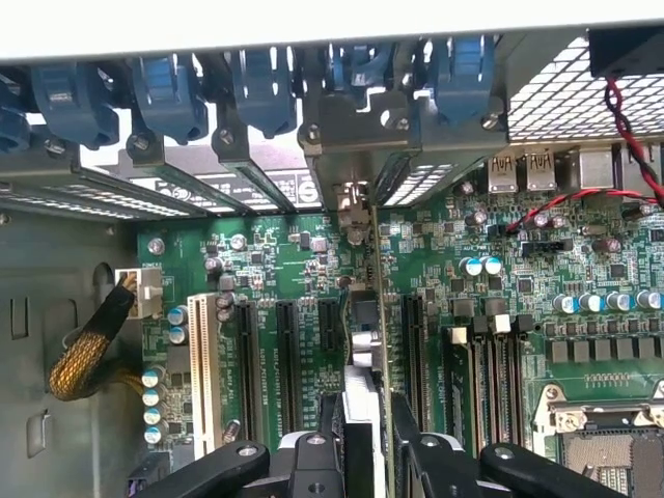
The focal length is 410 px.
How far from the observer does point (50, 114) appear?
8.3 cm

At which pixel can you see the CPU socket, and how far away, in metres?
(612, 446), 0.198 metres

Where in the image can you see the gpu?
[362, 354]

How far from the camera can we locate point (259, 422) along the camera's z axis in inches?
8.02

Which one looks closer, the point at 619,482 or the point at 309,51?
the point at 309,51

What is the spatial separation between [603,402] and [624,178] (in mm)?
109

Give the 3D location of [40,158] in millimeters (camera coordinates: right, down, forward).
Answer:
(-68, -23, 95)

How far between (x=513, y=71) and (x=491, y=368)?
0.146 m

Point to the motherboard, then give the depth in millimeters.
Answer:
(259, 271), 206 millimeters

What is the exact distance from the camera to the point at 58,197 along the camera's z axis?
12.6 cm

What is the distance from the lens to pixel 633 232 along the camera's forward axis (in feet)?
0.661

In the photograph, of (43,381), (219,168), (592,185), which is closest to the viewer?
(219,168)

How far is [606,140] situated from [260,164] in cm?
14.9

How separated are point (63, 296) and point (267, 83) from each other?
0.136 metres

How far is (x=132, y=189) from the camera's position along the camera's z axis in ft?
0.417

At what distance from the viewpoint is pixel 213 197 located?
6.24 inches

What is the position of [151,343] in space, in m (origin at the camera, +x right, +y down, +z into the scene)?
(-0.091, 0.046, 0.206)

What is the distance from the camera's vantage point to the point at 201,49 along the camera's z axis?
0.180ft

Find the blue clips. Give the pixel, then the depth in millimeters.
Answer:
(165, 92), 81 millimeters

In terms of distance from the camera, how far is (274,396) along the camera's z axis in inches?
8.05

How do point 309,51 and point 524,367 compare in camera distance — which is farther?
point 524,367
